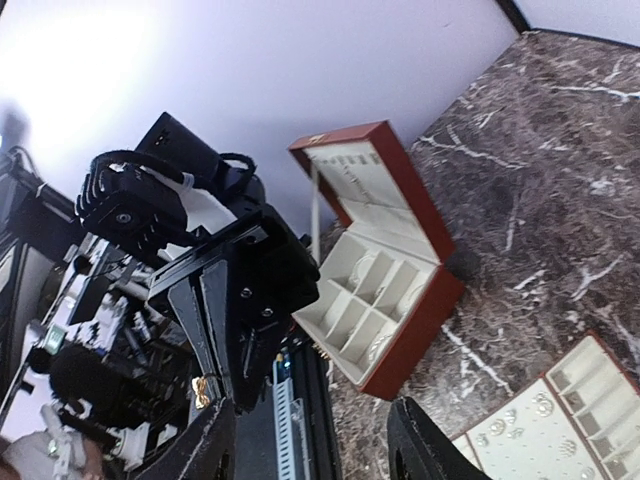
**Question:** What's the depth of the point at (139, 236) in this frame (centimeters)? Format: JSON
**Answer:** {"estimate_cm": 16}

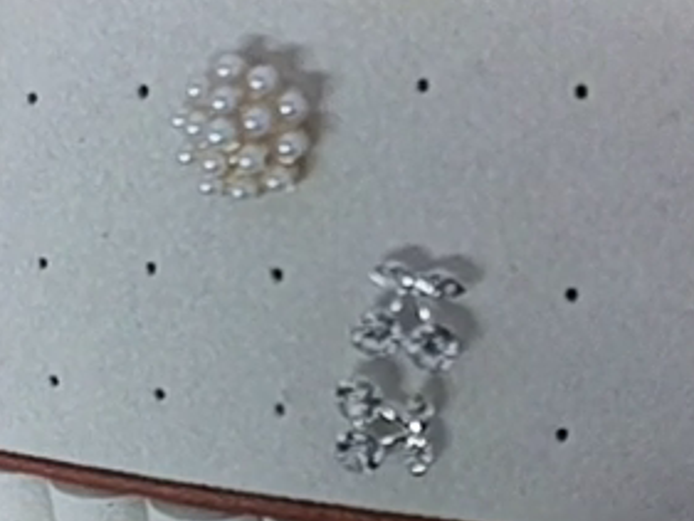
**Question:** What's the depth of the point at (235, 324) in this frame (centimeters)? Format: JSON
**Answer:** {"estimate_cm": 9}

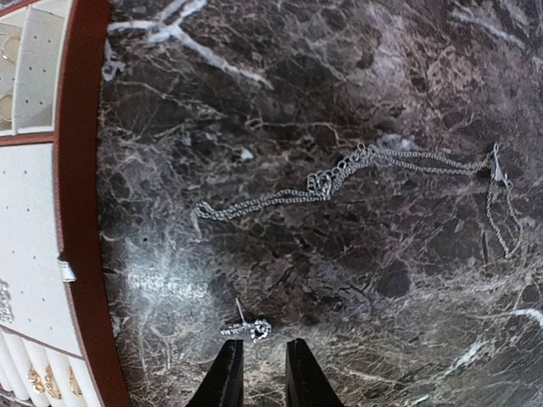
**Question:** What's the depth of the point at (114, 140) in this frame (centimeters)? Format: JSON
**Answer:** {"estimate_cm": 10}

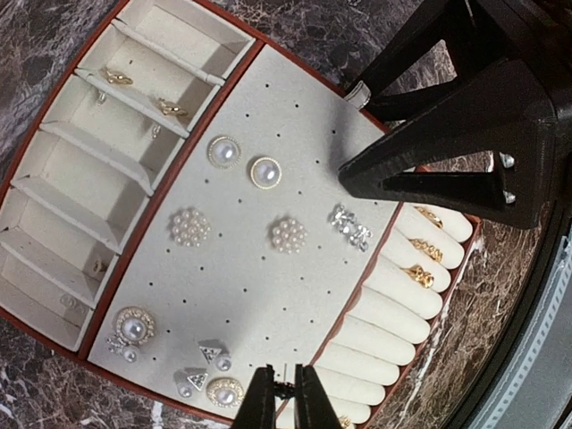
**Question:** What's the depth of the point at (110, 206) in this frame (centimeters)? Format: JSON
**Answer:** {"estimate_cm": 11}

